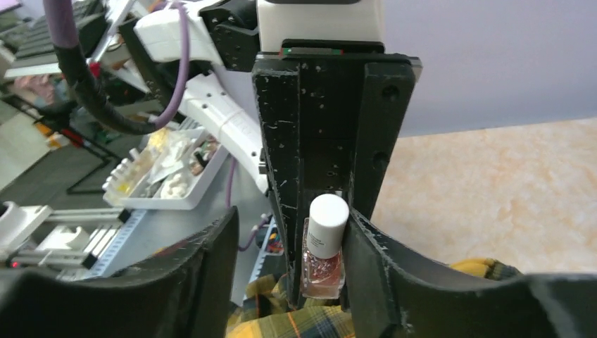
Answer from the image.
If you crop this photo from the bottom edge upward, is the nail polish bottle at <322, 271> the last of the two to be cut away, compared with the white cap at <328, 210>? No
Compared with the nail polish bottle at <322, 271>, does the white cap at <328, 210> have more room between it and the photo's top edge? No
